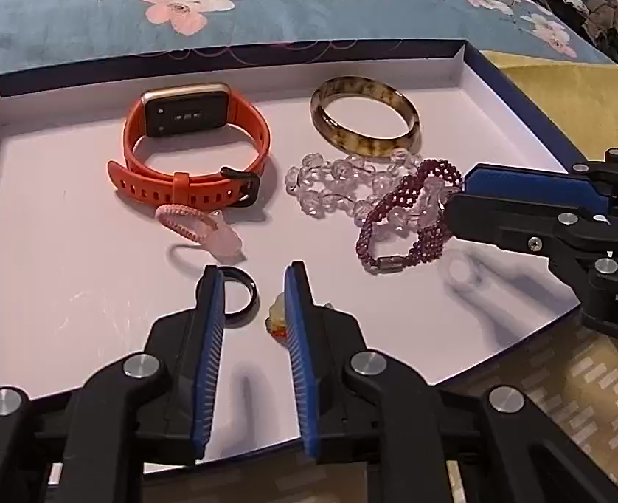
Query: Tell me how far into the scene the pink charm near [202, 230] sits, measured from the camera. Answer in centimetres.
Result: About 17.4 centimetres
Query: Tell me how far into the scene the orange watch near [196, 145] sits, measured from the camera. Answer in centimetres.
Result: About 20.7 centimetres
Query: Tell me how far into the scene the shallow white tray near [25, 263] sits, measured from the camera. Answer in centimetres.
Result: About 15.3 centimetres
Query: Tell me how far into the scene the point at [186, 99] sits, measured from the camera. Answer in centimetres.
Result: About 19.3 centimetres
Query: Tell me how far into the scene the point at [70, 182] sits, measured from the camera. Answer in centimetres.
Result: About 18.0 centimetres
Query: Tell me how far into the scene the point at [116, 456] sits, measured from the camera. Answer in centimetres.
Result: About 6.0 centimetres
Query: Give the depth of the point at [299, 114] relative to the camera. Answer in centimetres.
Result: About 23.6 centimetres
